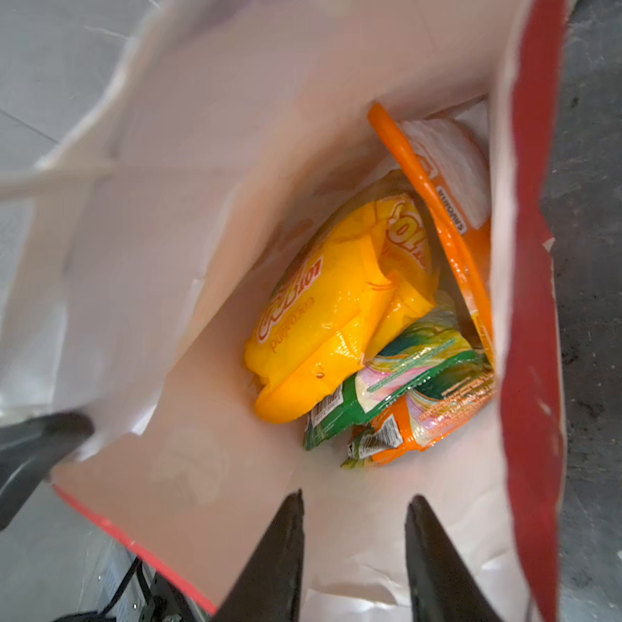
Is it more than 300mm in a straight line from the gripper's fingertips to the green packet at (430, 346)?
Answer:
nope
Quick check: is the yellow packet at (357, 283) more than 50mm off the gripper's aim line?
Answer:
nope
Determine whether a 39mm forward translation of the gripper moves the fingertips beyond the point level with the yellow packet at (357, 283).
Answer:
nope
